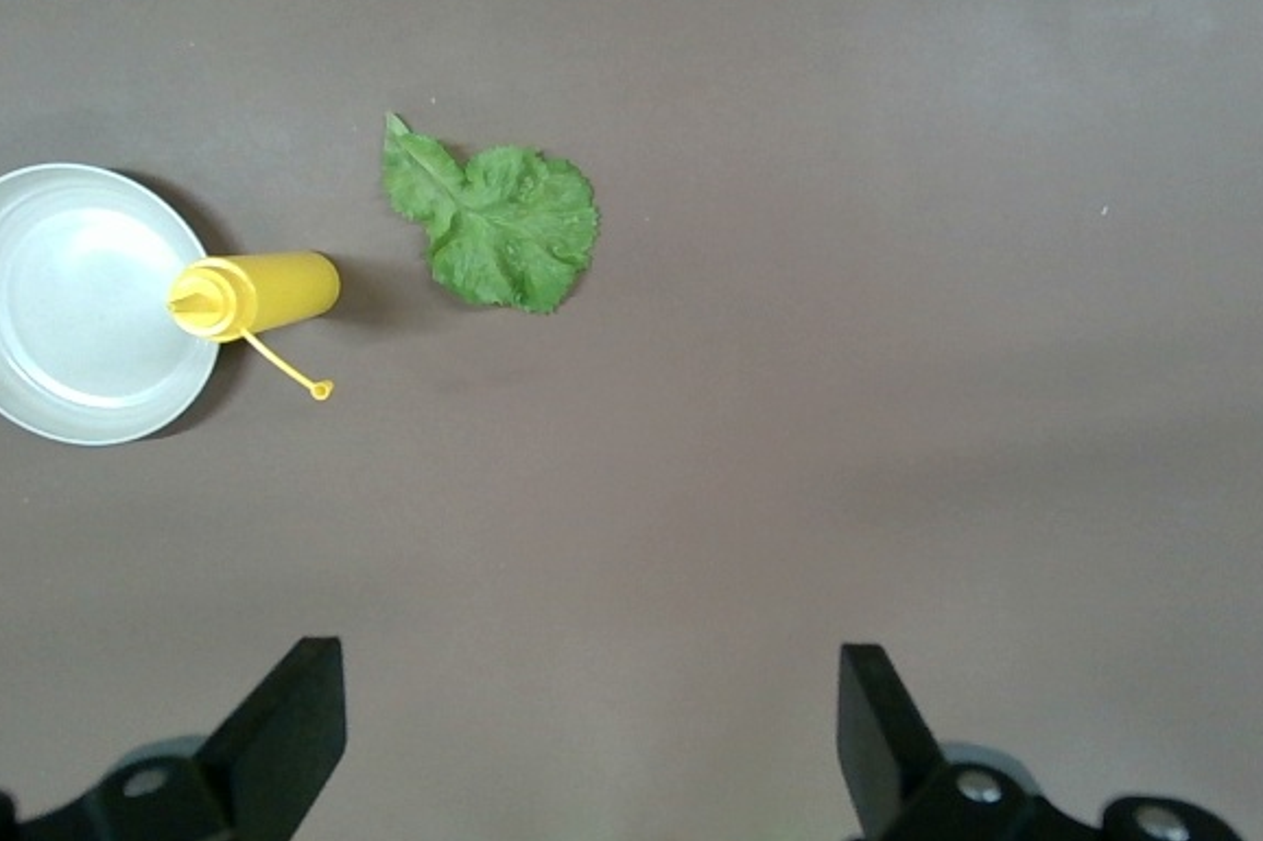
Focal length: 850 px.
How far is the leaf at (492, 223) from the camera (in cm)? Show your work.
True span ≈ 14.2 cm
Endpoints: (392, 199), (590, 247)
Span in pixels = √((590 - 392)² + (247 - 199)²) = 204 px
Depth = focal length · true span / span in pixels = 850 · 14.2 / 204 = 59.2 cm
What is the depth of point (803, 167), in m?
0.596
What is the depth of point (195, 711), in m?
0.664
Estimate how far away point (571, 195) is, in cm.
59.3
